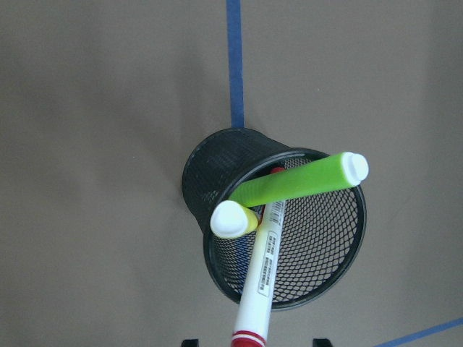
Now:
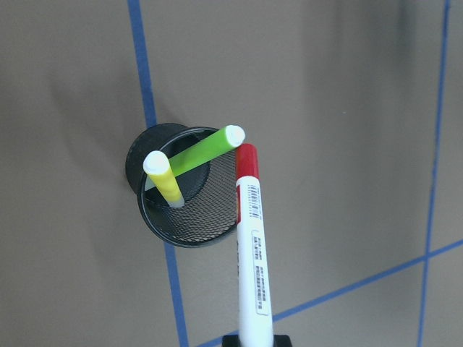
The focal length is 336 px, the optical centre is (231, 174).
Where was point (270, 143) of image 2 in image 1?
[370, 155]
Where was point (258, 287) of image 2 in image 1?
moved
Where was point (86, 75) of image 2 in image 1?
[160, 65]
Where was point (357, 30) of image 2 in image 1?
out of view
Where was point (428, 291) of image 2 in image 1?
out of view
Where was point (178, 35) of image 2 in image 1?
[273, 16]
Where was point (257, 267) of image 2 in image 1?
moved
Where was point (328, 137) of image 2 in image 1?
[438, 149]
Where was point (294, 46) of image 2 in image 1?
[412, 34]
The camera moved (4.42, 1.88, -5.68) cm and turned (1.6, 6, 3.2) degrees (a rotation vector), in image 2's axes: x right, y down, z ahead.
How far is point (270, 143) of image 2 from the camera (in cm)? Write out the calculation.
Match in image 1: (370, 155)
Lens distortion: small
Without the rotation = (370, 155) rotated by (-1.6, -6, -3.2) degrees = (329, 158)
Parallax in x = 329 - 270 = 59 px
Pixels from centre = 329 - 231 = 98 px
Depth = (focal length · move right - pixels from centre · move ahead) / parallax = (336 · 4.42 - 98 · (-5.68)) / 59 = (1485.12 - (-556.64)) / 59 = 2041.76 / 59 = 34.6 cm
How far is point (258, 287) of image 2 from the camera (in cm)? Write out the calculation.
Match in image 1: it moved, so can't triangulate
Depth ≈ 14.2 cm
